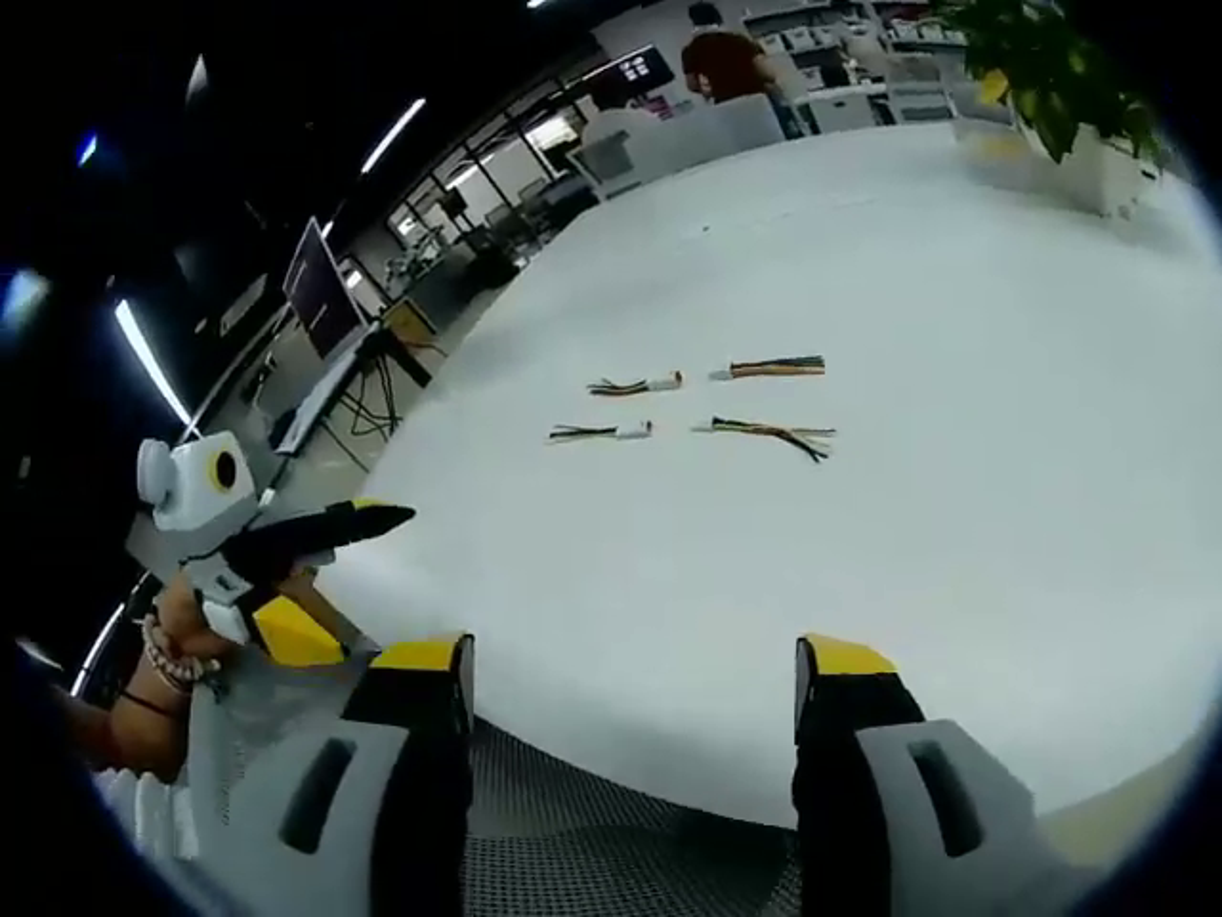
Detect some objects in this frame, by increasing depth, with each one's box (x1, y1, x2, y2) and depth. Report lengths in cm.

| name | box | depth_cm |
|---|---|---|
| wire cable connector | [693, 416, 836, 464] | 21.1 |
| wire cable connector | [708, 355, 825, 380] | 24.5 |
| wire cable connector | [548, 420, 653, 443] | 33.9 |
| wire cable connector | [586, 371, 684, 397] | 35.0 |
| black monitor | [283, 218, 363, 359] | 55.6 |
| white desk partition | [628, 96, 785, 181] | 83.5 |
| office chair | [569, 132, 642, 201] | 197.6 |
| office chair | [485, 204, 533, 250] | 436.3 |

